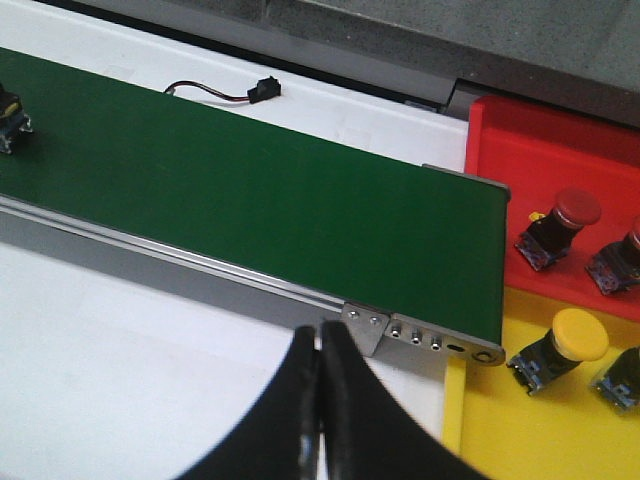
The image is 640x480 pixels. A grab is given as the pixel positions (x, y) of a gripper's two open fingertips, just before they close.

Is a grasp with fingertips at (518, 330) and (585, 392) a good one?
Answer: Yes

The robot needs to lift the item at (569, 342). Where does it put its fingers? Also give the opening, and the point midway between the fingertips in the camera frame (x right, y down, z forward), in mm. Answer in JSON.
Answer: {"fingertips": [[529, 317], [594, 384]], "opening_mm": 60, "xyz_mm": [177, 88, 360]}

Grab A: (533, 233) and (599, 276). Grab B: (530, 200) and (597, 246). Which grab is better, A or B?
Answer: B

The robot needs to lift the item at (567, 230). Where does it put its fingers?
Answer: [[532, 204], [593, 245]]

